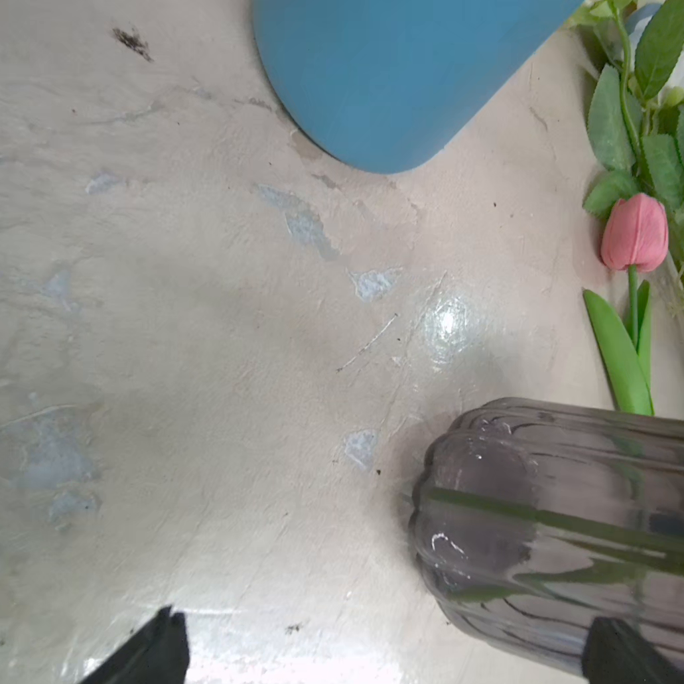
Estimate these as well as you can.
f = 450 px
<question>Sideways and up-down adjustment to point the claw at the pink bloom? A rough figure will do.</question>
<answer>0.15 m right, 0.05 m up</answer>
<question>The pink bloom: how far in front of the fingers, along the direction the hand points? A rough figure will do.</question>
<answer>approx. 0.22 m</answer>
